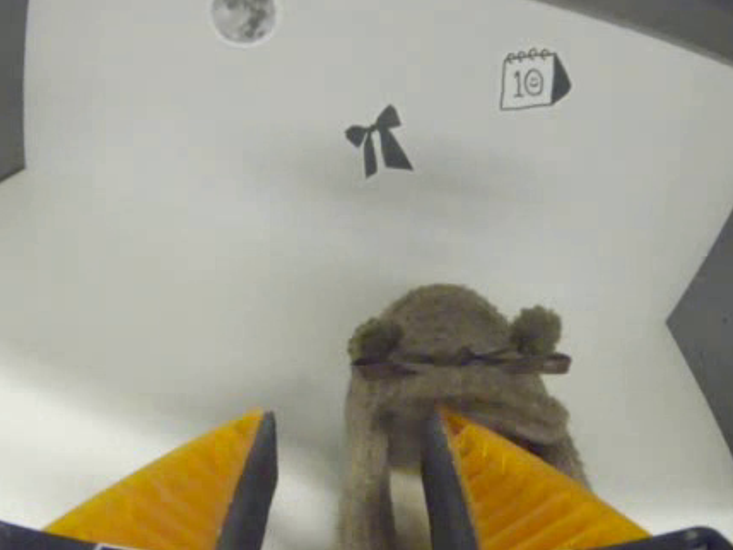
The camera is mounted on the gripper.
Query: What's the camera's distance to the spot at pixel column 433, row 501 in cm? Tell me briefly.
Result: I'd estimate 11.3 cm.
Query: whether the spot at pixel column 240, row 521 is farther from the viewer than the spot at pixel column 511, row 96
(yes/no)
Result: no
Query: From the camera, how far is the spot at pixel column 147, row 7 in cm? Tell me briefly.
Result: Depth: 26.8 cm.
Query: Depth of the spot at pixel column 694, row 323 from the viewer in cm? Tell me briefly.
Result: The camera is 31.7 cm from the spot at pixel column 694, row 323.
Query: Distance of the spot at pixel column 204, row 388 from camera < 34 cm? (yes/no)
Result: yes
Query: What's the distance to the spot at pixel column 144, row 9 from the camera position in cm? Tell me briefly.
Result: Somewhere near 26.9 cm.
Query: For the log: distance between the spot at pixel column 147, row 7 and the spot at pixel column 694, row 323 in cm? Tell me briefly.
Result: It's about 41.4 cm.
